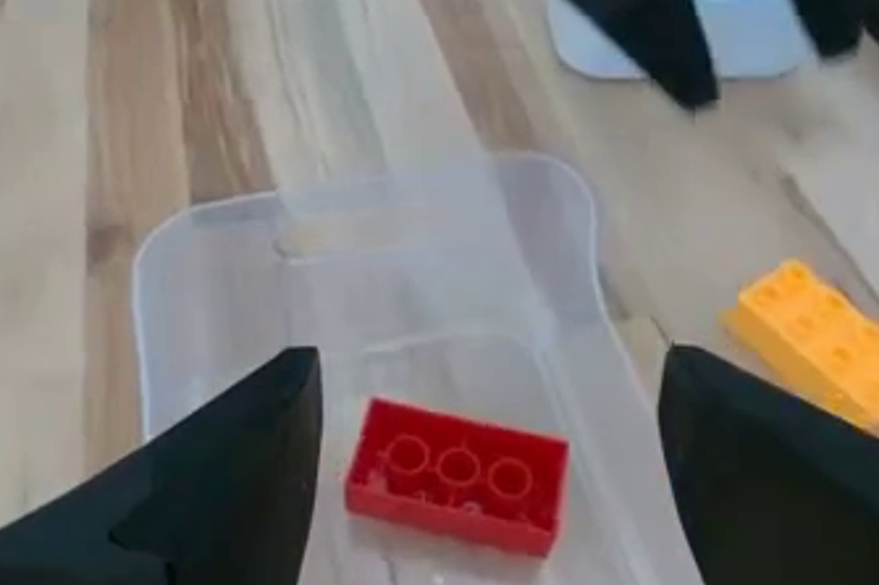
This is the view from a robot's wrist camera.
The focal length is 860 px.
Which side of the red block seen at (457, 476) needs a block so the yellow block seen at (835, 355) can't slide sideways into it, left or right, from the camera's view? right
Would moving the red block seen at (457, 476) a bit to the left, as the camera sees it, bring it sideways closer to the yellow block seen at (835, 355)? no
